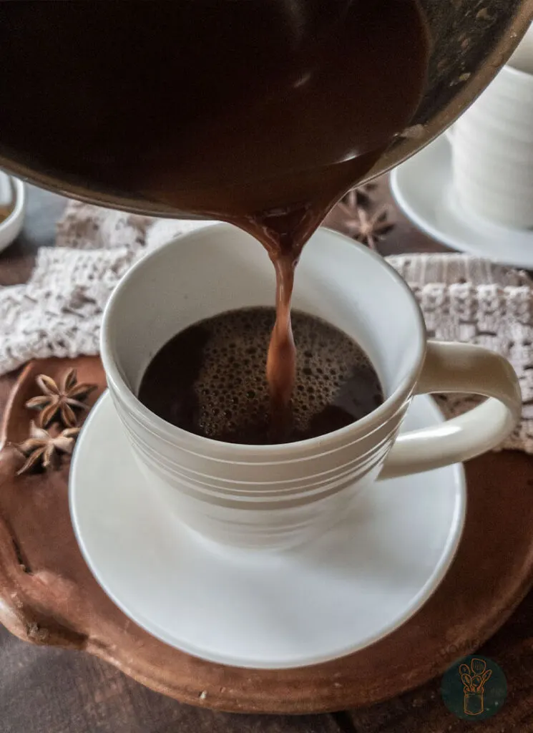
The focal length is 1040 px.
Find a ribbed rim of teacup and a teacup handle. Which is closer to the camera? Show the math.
Ribbed rim of teacup: at (262, 449), depth ≈ 27.2 cm
Teacup handle: at (468, 424), depth ≈ 31.9 cm
Comparison: 27.2 < 31.9
Closer to the camera: ribbed rim of teacup
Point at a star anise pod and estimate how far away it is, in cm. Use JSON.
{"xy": [60, 399], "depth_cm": 36.9}
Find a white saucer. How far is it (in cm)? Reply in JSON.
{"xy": [262, 583], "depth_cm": 31.7}
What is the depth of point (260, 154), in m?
0.287
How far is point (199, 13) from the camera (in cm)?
27.3
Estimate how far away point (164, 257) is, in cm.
33.2
